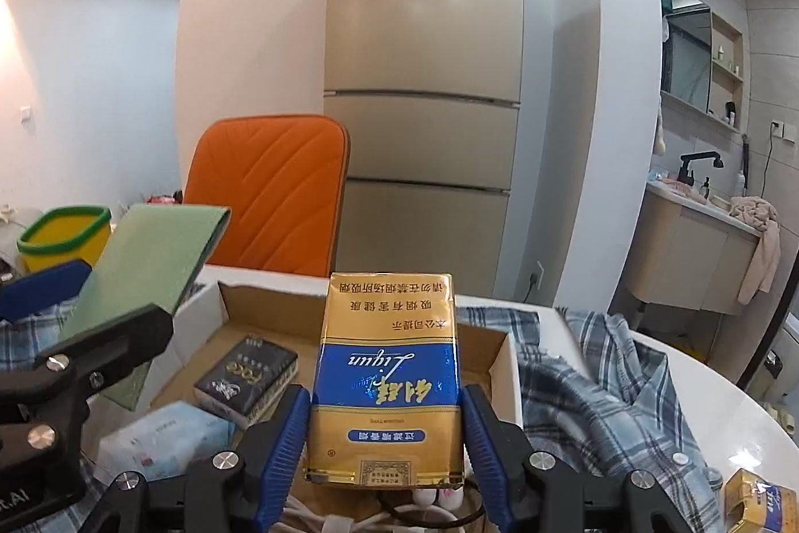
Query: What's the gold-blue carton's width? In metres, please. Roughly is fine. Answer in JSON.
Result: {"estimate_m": 0.05}
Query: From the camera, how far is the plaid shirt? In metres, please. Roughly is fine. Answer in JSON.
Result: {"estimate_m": 0.17}
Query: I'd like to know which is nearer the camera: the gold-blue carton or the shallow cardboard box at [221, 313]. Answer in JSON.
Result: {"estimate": "gold-blue carton"}
